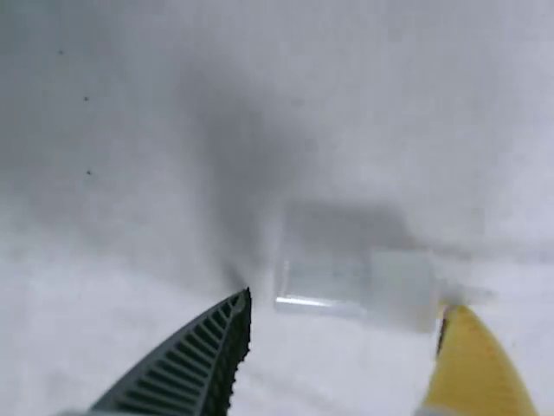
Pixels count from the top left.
From the lens, point [162, 84] is about 10.7cm away.
Point [183, 343] appears at a camera distance of 9.3cm.
Looking through the camera, point [74, 307] is about 14.0cm away.
Along the camera's viewing axis, point [496, 318] is 13.8cm out.
